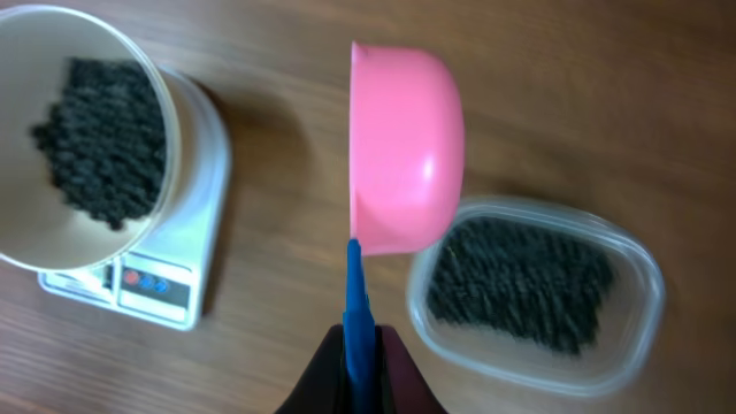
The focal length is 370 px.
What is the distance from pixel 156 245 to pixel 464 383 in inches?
11.67

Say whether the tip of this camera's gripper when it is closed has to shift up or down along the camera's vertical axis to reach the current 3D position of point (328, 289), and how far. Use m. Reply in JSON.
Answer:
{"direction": "down", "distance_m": 0.040}

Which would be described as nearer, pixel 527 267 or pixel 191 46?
pixel 527 267

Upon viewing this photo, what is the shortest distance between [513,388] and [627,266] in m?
0.149

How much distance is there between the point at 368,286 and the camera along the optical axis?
33.2 cm

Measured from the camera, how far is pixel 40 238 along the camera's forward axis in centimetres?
26.7

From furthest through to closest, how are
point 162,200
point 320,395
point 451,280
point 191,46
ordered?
point 191,46 > point 451,280 > point 162,200 > point 320,395

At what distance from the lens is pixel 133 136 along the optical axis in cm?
27.6

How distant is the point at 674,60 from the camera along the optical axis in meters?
0.297

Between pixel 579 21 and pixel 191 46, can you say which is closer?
pixel 579 21

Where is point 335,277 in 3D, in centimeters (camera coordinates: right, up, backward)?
(-2.6, -6.4, -33.4)

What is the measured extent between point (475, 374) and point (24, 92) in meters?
0.428

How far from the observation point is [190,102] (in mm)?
291

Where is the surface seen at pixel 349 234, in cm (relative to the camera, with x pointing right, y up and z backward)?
(-1.3, -2.4, -33.0)

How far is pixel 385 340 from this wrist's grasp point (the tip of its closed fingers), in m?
0.016

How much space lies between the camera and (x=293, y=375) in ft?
1.133

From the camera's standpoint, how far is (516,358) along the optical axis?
28.1 centimetres

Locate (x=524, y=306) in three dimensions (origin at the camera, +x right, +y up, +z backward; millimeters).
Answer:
(125, -78, -289)

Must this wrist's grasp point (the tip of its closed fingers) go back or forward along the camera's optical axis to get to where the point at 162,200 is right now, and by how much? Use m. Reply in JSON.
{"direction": "forward", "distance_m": 0.138}

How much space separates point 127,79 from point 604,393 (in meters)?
0.468

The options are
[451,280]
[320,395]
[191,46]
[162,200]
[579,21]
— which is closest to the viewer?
[320,395]

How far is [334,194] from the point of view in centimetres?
32.7

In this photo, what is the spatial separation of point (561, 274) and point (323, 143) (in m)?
0.216

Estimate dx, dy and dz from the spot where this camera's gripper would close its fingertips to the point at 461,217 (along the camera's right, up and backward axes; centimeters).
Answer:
(6.8, 2.7, -16.5)

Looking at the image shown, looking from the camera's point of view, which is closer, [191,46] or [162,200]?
[162,200]

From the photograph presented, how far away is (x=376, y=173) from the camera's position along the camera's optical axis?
0.118 metres

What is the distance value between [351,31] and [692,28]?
27.3 cm
